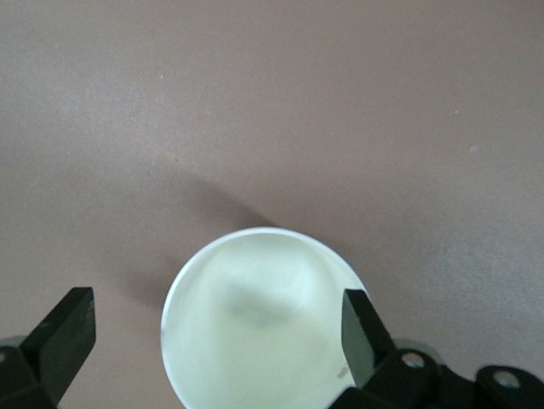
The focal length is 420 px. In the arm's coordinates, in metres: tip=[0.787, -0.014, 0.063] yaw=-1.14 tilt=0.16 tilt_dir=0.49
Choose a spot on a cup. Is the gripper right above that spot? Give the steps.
Cup: at (252, 317)
Going straight down, the gripper lands at: (227, 276)
Gap right in the picture ≈ 0.013 m
Gap up in the picture ≈ -0.021 m
Picture right, in the arm's axes = (cos(yaw), sin(yaw)) = (cos(-1.14), sin(-1.14)) = (0.418, -0.909)
Picture up, in the arm's axes = (-sin(yaw), cos(yaw)) = (0.909, 0.418)
Move = gap right × picture right + gap up × picture up = 0.013 × (0.418, -0.909) + (-0.021) × (0.909, 0.418) = (-0.014, -0.021) m
Goal = tip + move = (0.787, -0.014) + (-0.014, -0.021) = (0.773, -0.035) m
Distance to move = √((-0.014)² + (-0.021)²) = 0.025 m
Lined up (within 0.02 m)? 0.025 ≥ 0.02, so no
